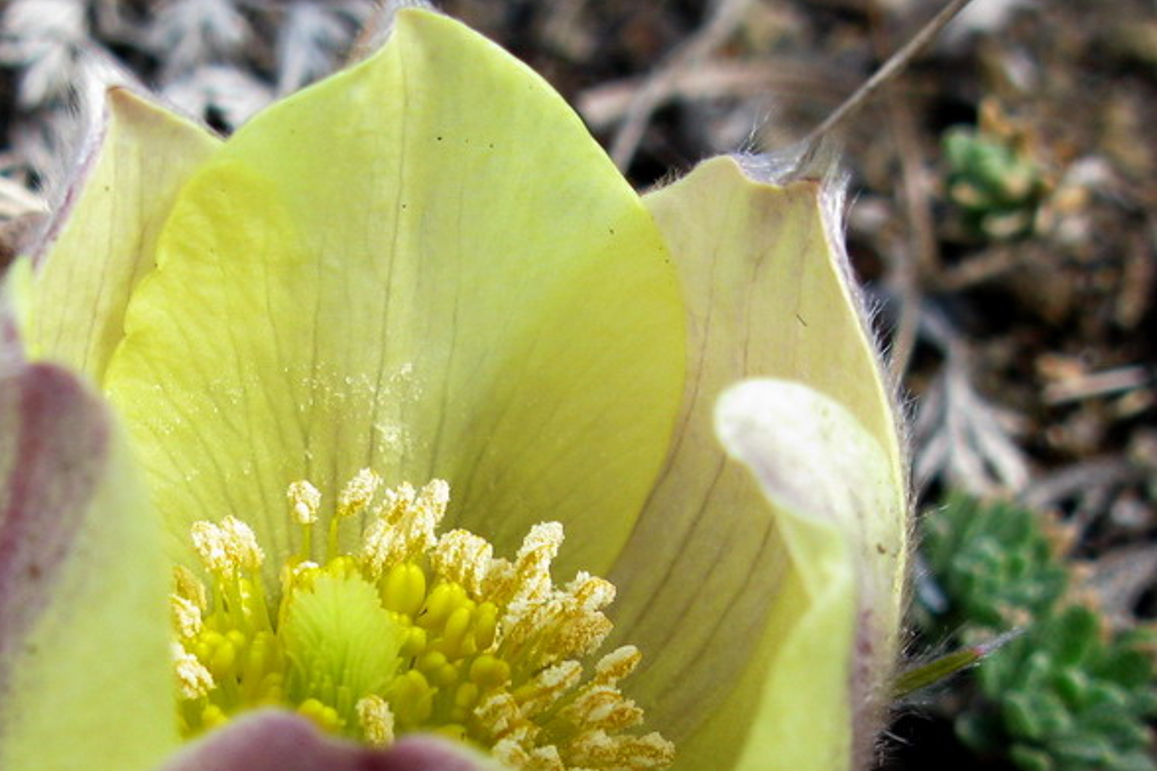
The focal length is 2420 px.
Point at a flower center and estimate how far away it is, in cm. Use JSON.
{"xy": [414, 642], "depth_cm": 11.9}
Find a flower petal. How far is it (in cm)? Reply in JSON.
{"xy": [719, 502], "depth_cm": 11.5}
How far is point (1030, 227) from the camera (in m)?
0.17
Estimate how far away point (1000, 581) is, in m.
0.14
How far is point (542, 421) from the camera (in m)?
0.12
